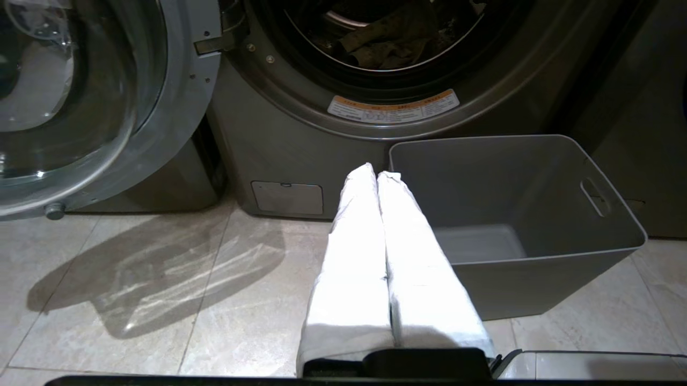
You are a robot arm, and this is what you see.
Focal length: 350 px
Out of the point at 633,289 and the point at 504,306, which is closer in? the point at 504,306
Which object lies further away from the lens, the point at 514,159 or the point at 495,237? the point at 495,237
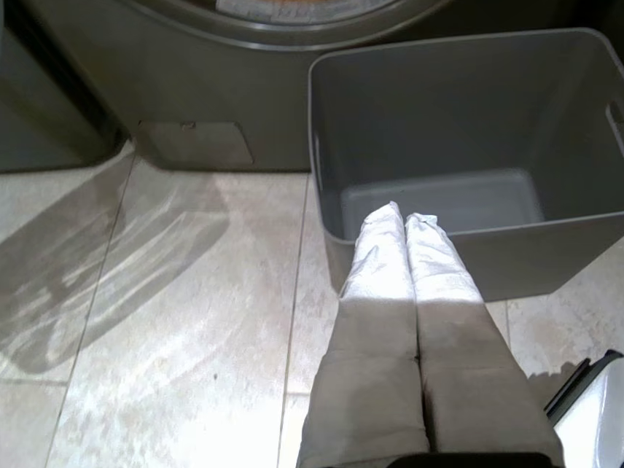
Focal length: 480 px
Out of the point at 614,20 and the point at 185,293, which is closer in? the point at 614,20
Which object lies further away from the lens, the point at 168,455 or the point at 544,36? the point at 168,455
